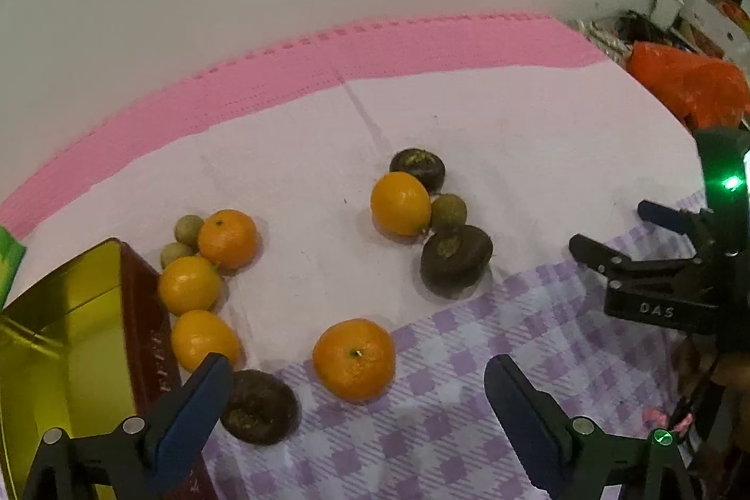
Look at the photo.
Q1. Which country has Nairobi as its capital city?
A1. Nairobi is the capital city of Kenya.

Q2. I need the width of the orange mandarin at (354, 360). Report lengths in inches.
A2. ~1.8 in

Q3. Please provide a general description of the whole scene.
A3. Several orange fruits, dark brown round items and small greenish-brown round fruits are spread over a surface covered with white, pink and purple checked cloth. An open container with a yellowish interior stands at the left, and dark gripper jaws extend into view from the bottom. Another dark device with a glowing green light is visible on the right.

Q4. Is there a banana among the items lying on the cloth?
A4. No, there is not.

Q5. Tell me the distance from the viewpoint to the dark brown fruit at (260, 406). Report lengths in inches.
A5. ~6.1 in

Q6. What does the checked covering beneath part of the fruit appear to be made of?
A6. Woven fabric.

